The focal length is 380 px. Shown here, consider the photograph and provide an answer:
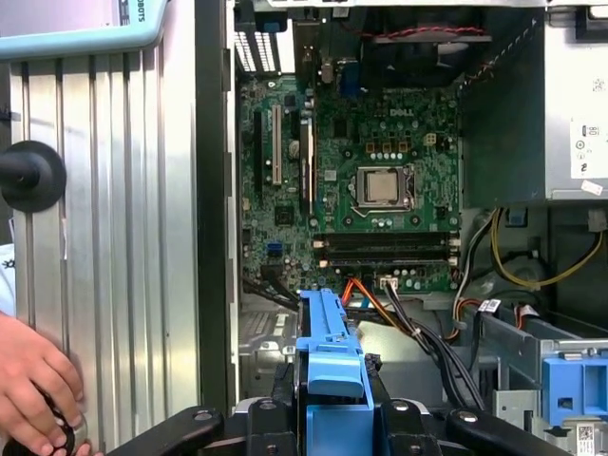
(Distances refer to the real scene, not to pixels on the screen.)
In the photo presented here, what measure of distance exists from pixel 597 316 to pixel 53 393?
560 mm

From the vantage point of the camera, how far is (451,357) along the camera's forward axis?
0.35m

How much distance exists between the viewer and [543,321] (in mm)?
350

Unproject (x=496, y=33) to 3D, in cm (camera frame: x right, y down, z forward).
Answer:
(16.2, -16.7, 31.3)

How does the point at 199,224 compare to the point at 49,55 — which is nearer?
the point at 199,224

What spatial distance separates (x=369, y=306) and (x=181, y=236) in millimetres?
226

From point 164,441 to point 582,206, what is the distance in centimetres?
43.0

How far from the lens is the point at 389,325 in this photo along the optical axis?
372 millimetres

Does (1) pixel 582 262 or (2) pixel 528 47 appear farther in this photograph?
(1) pixel 582 262

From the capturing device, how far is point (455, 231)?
0.42 m

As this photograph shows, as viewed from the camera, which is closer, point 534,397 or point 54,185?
point 534,397

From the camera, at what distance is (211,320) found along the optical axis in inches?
10.39

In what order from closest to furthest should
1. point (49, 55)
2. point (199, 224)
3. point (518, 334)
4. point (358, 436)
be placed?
point (358, 436)
point (199, 224)
point (518, 334)
point (49, 55)

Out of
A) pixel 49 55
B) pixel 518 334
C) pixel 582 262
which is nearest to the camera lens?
pixel 518 334

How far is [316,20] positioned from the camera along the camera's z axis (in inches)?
11.85

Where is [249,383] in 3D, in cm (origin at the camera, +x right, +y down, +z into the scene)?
(-6.3, 17.5, 43.4)

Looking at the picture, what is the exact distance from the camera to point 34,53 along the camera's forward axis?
0.41 metres

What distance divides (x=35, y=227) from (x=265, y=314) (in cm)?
29.3

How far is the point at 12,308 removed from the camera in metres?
0.46

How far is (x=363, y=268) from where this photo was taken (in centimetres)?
41.1

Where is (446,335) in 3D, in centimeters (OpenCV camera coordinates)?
(16.3, 11.8, 42.7)

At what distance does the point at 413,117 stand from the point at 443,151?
0.05m

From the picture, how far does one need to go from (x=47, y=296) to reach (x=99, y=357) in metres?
0.09
